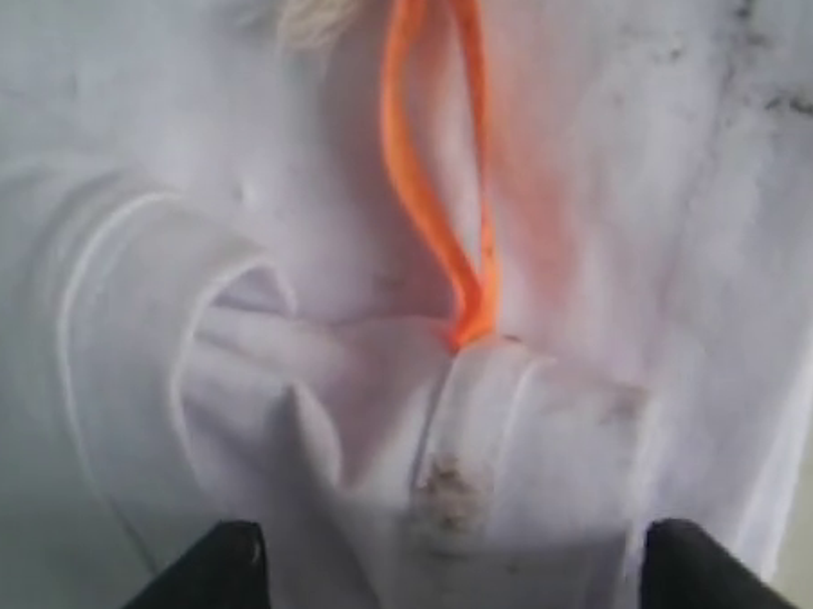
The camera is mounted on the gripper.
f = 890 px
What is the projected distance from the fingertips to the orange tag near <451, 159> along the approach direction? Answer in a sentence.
Along the tool axis, the orange tag near <451, 159> sits beyond the tool tip by 2.5 cm.
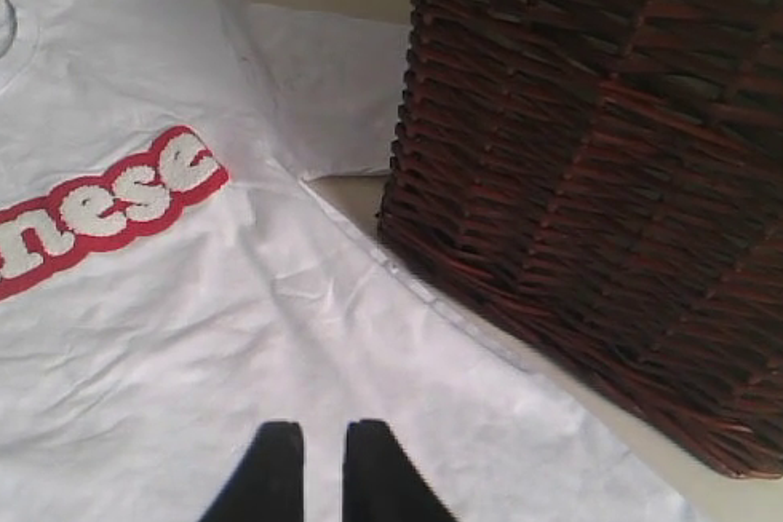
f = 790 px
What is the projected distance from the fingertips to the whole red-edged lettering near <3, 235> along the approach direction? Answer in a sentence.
Along the tool axis, the whole red-edged lettering near <3, 235> sits beyond the tool tip by 38.1 cm.
